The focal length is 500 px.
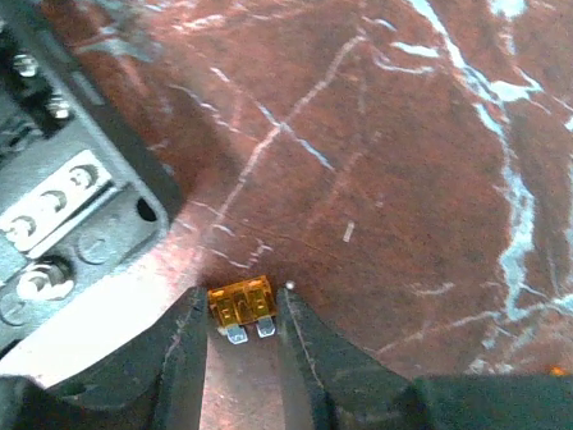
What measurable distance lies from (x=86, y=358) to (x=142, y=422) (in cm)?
10.6

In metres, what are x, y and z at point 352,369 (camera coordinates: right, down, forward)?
(0.011, 0.026, 0.084)

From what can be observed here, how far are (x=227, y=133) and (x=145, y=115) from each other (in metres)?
0.02

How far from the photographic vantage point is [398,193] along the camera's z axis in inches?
5.78

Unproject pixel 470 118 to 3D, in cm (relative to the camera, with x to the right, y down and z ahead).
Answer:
(5.0, -2.7, 14.4)

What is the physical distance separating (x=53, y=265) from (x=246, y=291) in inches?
2.13

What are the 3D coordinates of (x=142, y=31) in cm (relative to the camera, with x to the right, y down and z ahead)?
(-3.9, -4.9, 13.4)

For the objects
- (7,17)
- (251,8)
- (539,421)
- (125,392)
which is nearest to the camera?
(539,421)

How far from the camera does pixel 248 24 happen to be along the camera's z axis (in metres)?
0.14

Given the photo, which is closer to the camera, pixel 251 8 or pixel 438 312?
pixel 251 8

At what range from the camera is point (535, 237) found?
152 mm

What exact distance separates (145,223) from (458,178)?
8.8cm

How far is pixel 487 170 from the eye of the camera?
5.79 inches

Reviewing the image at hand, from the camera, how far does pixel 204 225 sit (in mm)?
145

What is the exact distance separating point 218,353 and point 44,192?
0.07 metres

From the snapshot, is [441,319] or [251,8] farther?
[441,319]

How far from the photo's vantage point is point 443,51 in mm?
140

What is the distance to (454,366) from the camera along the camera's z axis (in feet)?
0.52

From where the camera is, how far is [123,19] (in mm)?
133

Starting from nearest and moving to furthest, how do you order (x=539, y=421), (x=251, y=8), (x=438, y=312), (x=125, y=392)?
(x=539, y=421) → (x=125, y=392) → (x=251, y=8) → (x=438, y=312)

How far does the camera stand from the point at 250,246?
147 mm

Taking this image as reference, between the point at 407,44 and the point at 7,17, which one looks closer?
the point at 7,17
